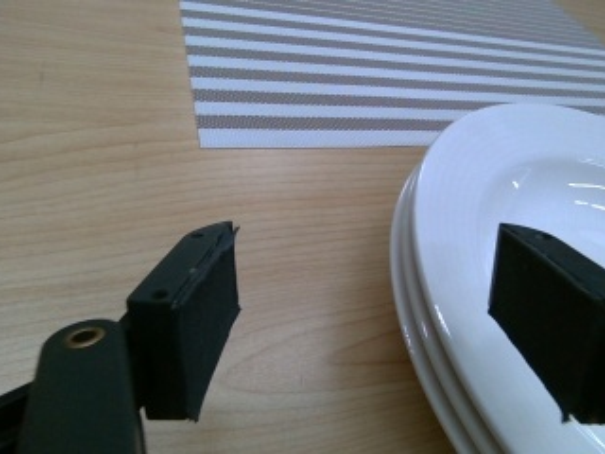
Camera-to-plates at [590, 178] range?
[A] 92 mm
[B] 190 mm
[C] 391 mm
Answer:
B
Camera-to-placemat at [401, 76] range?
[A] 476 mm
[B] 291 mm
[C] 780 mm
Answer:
B
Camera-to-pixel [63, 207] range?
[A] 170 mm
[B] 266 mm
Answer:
A
